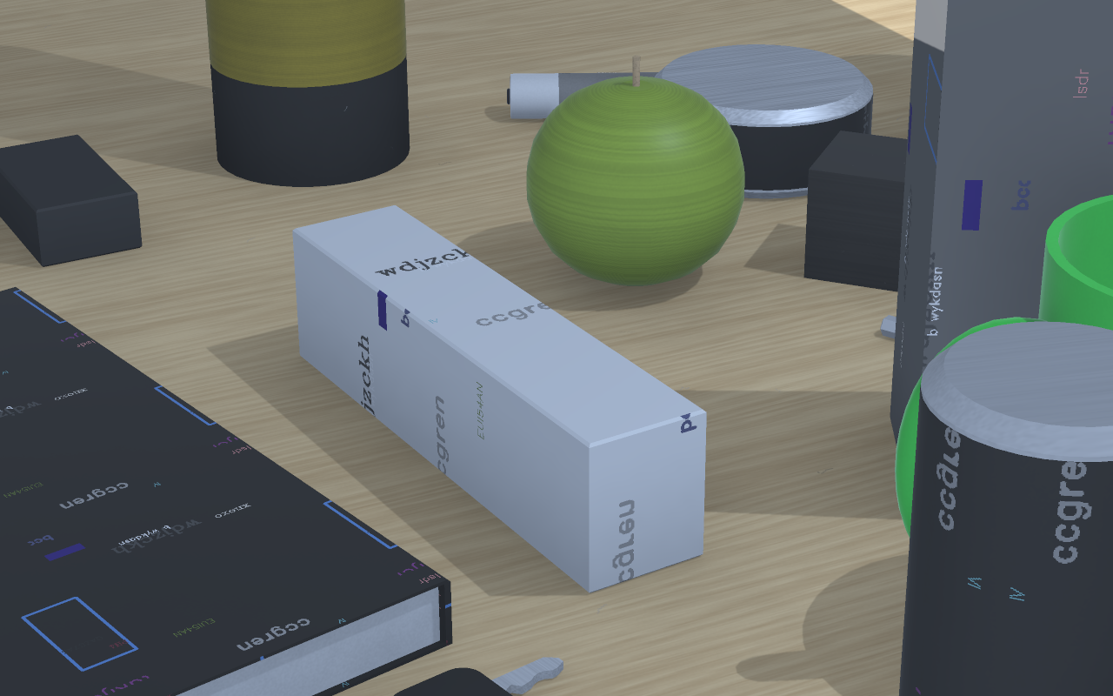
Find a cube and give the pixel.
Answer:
(856, 211)

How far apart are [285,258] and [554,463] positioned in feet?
0.770

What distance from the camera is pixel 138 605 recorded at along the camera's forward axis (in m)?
0.583

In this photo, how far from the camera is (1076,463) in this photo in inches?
16.54

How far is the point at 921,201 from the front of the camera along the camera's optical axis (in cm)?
64.3

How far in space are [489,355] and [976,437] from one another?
0.805 feet

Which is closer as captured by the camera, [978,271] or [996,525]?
[996,525]

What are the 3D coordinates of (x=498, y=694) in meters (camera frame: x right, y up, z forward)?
(-0.014, -0.085, 0.576)

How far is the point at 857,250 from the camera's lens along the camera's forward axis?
798mm

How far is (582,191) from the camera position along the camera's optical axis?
0.768m

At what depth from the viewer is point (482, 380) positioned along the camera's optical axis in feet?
2.126

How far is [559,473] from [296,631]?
0.089m

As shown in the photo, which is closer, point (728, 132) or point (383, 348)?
point (383, 348)

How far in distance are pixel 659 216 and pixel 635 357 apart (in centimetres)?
4.8

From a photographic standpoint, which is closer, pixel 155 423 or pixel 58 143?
pixel 155 423

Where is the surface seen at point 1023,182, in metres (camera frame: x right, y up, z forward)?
(0.123, 0.044, 0.614)

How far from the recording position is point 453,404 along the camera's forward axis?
2.188ft

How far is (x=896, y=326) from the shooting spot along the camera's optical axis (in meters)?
0.698
